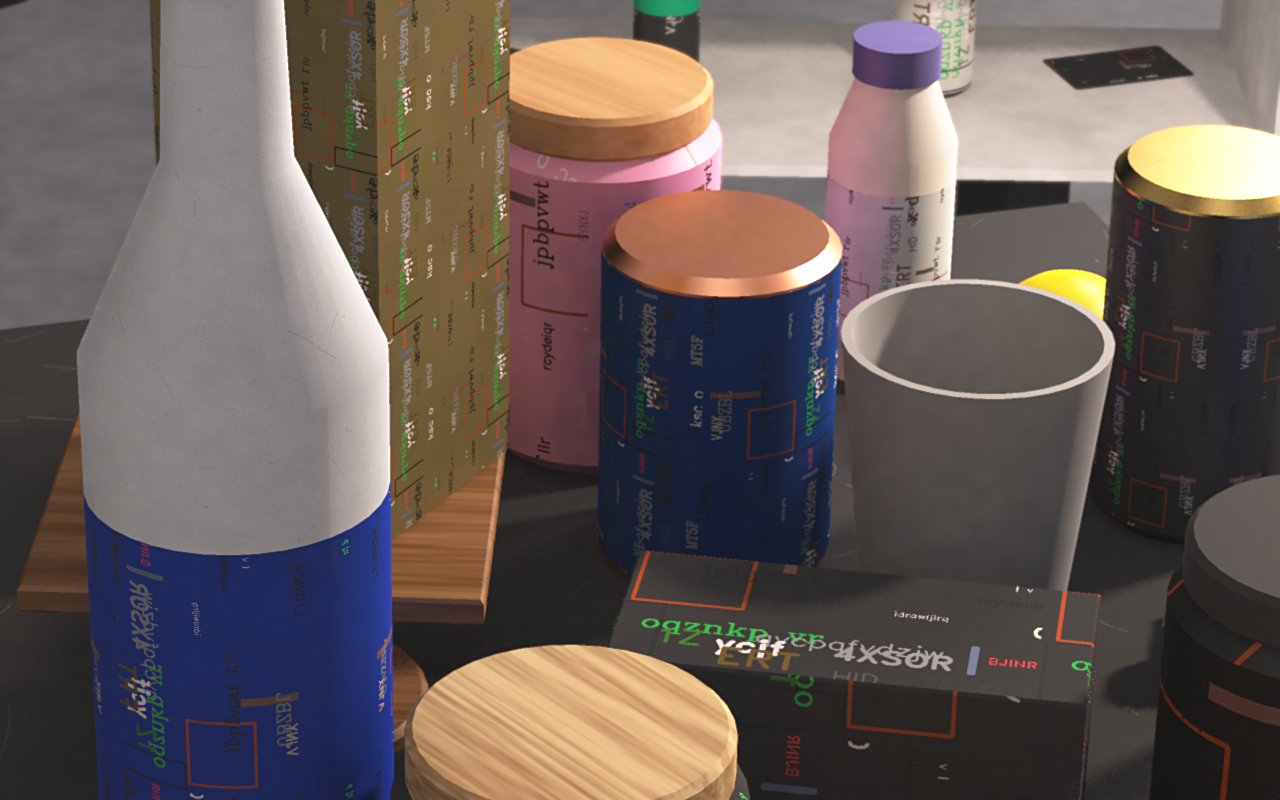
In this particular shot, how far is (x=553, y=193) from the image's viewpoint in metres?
1.277

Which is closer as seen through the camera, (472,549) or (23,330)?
(472,549)

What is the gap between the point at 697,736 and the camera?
0.988 metres

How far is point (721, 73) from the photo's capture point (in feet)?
8.601

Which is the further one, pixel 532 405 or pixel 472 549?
pixel 532 405

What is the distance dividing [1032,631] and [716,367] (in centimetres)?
15.9

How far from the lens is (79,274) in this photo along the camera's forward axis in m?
3.486

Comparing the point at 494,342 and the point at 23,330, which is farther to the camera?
the point at 23,330

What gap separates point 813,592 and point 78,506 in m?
0.211

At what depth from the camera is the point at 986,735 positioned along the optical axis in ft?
3.527

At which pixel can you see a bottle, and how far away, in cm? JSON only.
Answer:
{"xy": [891, 166], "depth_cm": 134.9}

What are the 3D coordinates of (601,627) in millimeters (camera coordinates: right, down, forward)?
(-12, 70, 1236)

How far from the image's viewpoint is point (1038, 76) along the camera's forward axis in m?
2.627

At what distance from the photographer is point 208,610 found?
3.190 feet

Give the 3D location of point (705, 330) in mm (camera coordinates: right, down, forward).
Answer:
(20, -21, 1208)

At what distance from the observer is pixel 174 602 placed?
0.973 meters

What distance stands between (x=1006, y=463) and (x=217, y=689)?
268 millimetres

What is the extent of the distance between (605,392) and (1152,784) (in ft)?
0.795
